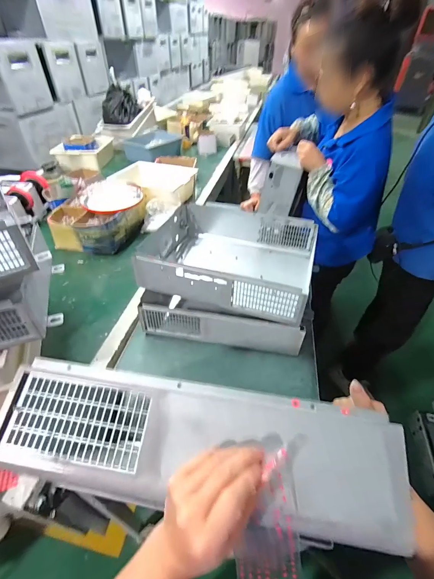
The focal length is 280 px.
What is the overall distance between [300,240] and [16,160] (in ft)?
5.533

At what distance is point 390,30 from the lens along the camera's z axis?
0.627 metres

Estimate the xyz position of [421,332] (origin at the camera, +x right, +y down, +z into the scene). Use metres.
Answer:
(1.103, 0.231, 1.493)

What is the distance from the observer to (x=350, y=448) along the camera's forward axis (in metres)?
0.273

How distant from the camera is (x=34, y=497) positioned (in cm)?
49.5

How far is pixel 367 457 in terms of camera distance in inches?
10.56

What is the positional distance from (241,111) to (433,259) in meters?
1.914

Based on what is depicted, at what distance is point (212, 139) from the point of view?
5.834ft

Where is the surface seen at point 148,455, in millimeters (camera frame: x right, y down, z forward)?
(-69, 168, 280)

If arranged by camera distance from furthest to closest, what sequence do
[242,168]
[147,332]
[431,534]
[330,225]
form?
[242,168] > [330,225] > [147,332] > [431,534]

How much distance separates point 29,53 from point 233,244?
1.552m

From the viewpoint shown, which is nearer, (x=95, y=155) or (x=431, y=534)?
(x=431, y=534)

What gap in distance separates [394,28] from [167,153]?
1480 mm

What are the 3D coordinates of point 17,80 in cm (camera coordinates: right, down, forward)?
(-99.5, -104.0, 138.0)

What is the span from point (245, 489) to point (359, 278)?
4.278 feet

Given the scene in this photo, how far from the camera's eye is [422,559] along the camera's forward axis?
0.302 metres

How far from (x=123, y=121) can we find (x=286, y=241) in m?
1.423

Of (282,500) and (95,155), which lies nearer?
(282,500)

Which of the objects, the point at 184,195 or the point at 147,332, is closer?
the point at 147,332

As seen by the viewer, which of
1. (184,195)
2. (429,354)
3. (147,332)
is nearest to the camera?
(147,332)

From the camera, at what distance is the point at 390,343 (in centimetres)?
142.1

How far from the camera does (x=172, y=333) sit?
2.445 feet

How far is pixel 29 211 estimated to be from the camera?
110.3 cm
